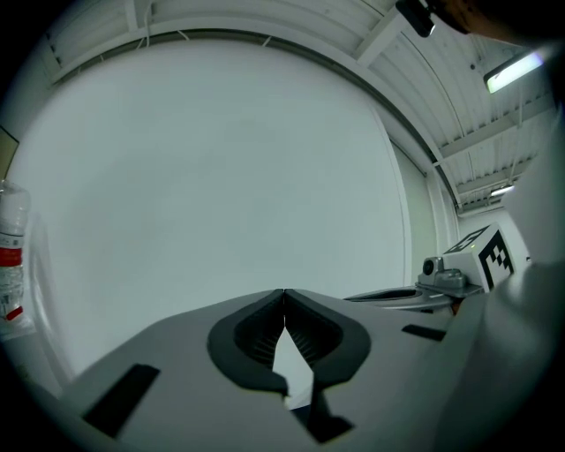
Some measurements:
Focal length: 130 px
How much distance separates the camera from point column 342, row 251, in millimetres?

365

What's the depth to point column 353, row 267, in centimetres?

37.0

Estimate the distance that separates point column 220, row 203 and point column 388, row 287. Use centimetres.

65.2

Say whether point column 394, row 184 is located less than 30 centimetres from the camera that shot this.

No

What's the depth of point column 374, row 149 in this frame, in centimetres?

55.3

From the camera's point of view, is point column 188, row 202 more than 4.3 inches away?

Yes

